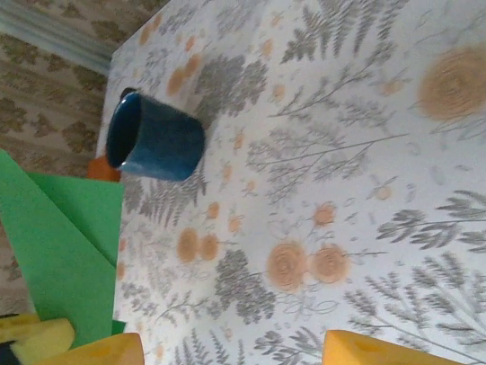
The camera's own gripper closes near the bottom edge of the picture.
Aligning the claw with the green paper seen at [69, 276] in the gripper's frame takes 0.10 m left and 0.06 m down.
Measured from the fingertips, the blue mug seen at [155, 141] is 0.30 m away.
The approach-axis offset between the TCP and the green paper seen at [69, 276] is 0.11 m.
